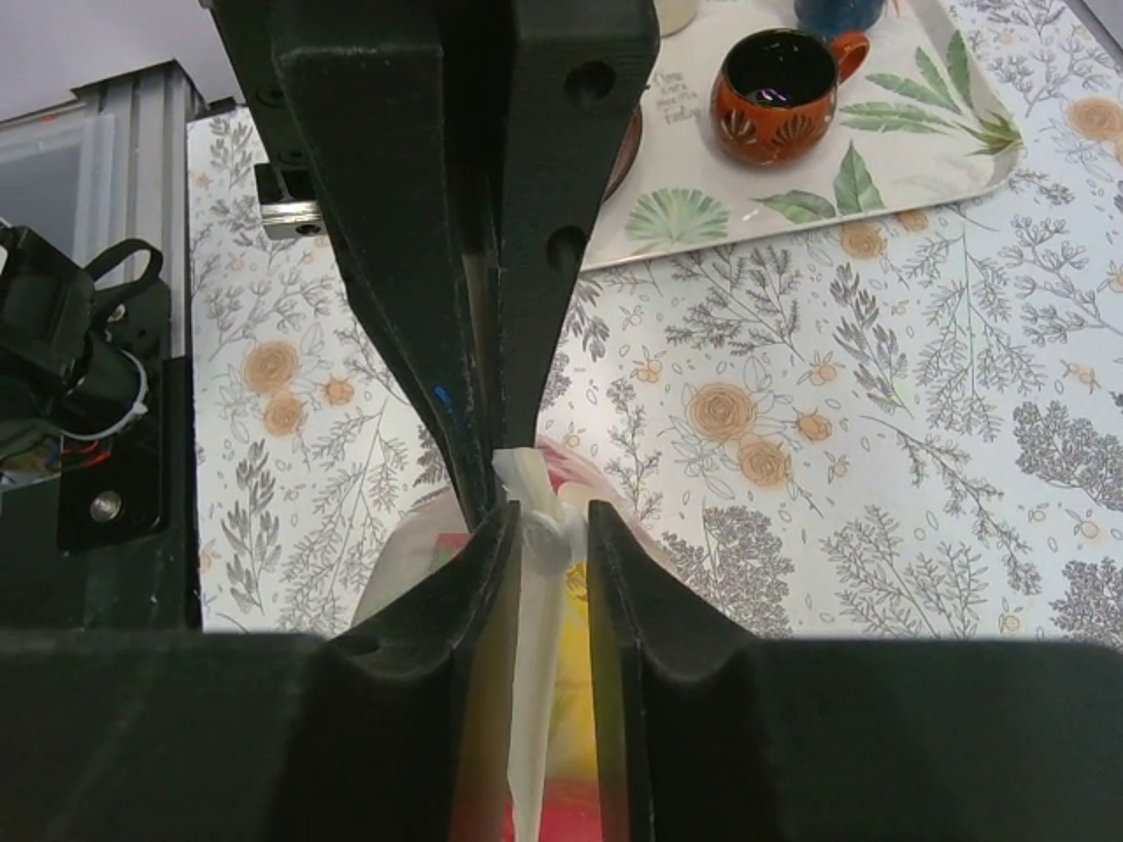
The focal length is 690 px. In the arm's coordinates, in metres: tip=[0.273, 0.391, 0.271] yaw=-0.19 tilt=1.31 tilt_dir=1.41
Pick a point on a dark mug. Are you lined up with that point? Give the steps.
Dark mug: at (774, 100)
Going straight down, the gripper lands at: (556, 521)
Error right in the picture: about 0.127 m
Error up in the picture: about 0.360 m
Picture right, in the arm's axes = (cos(yaw), sin(yaw)) = (cos(-0.19), sin(-0.19)) = (0.982, -0.189)
Picture up, in the arm's axes = (-sin(yaw), cos(yaw)) = (0.189, 0.982)
Move = error right * picture right + error up * picture up = 0.127 * (0.982, -0.189) + 0.360 * (0.189, 0.982) = (0.193, 0.330) m
New position = tip + move = (0.273, 0.391) + (0.193, 0.330) = (0.466, 0.721) m
Distance to move = sqrt(0.193^2 + 0.330^2) = 0.382 m
Lined up (within 0.02 m)? 0.382 >= 0.02, so no
